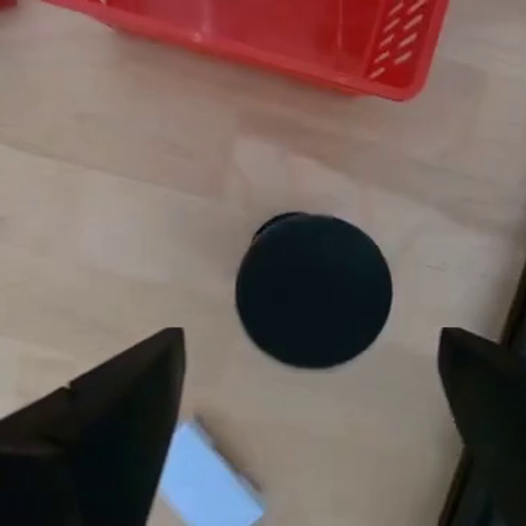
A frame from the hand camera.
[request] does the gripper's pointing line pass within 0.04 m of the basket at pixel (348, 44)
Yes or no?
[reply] No
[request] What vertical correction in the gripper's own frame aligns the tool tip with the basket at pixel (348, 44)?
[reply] Up: 0.076 m
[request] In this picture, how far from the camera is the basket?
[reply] 0.223 m
